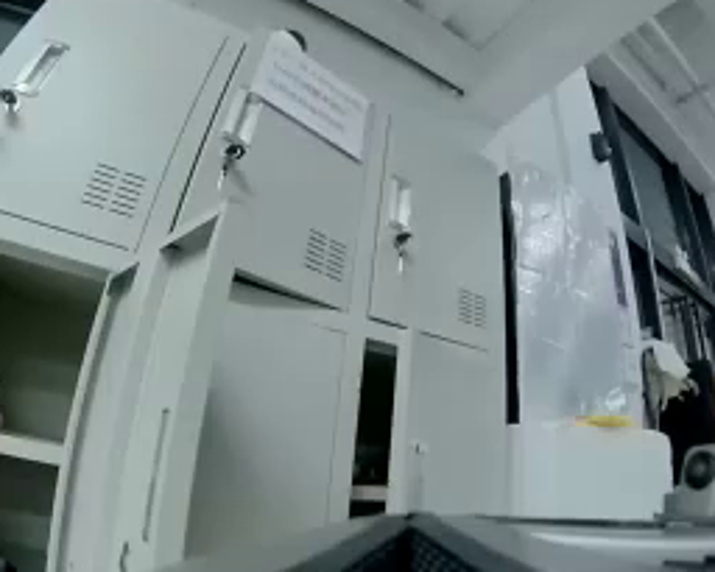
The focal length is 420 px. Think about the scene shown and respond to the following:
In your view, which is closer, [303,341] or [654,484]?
[303,341]

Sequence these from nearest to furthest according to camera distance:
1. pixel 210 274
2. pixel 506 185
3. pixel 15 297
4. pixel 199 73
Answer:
1. pixel 210 274
2. pixel 199 73
3. pixel 15 297
4. pixel 506 185

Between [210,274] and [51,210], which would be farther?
[51,210]

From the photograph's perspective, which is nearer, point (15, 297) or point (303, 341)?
point (303, 341)

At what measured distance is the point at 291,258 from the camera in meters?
0.537

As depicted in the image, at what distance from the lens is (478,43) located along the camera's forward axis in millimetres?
1551

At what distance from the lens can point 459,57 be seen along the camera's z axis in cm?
152.1

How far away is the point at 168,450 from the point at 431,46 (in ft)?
5.409

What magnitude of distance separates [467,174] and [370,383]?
445 millimetres

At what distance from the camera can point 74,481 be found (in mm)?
359

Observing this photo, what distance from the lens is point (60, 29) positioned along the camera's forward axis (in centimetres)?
49.0

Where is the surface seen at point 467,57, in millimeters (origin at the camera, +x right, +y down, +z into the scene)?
(424, -921, 1541)

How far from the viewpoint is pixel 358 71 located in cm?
135.3

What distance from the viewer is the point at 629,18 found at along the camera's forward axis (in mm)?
1082

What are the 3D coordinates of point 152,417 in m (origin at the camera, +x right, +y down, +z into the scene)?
(-0.150, 0.093, 0.283)

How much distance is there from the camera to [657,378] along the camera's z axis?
1580mm

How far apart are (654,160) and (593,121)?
6.087 feet

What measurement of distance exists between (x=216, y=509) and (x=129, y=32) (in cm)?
65.2

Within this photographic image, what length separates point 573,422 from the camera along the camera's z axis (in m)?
0.641

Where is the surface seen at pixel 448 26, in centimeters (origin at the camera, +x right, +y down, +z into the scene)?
(34.1, -103.6, 151.1)

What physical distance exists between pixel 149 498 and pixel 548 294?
0.800 meters

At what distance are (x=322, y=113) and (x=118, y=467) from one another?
1.786ft

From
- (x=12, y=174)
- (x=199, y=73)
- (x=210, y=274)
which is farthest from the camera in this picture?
(x=199, y=73)
